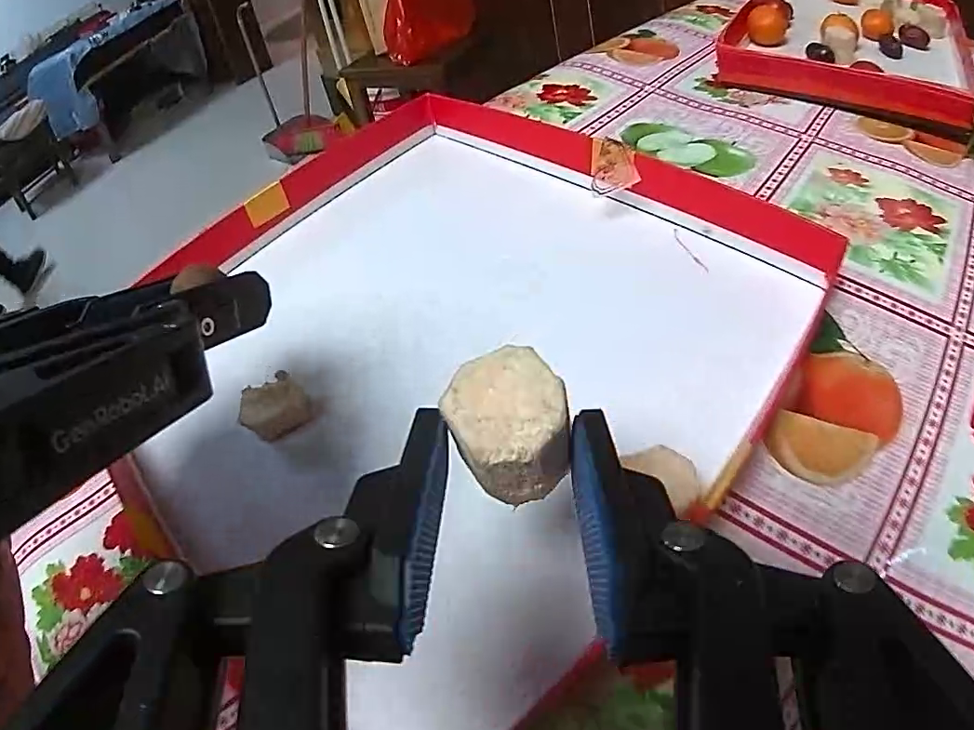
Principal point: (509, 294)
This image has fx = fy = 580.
Prompt: Provide the 3D position vector of the pale chunk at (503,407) in the camera's frame, axes x right, y down, z forward, in centimetres.
Response: 0.0, 2.4, 11.1

